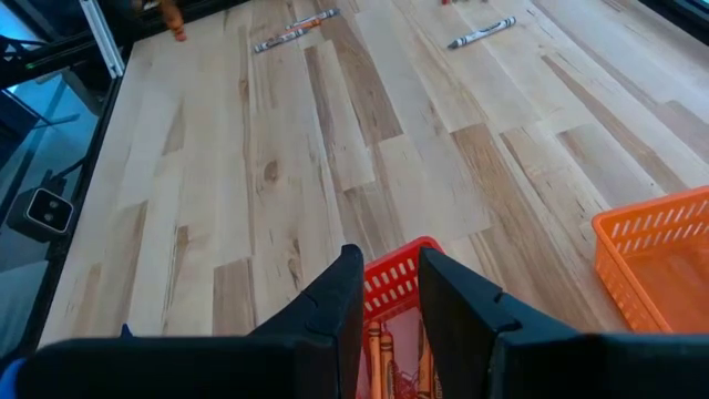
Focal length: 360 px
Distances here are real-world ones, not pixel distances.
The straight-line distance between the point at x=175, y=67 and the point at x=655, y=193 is 66 centimeters.
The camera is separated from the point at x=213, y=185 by 41 centimeters.
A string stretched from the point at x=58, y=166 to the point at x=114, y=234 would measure 20 centimeters.
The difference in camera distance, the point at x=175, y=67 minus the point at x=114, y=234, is 18 centimeters.
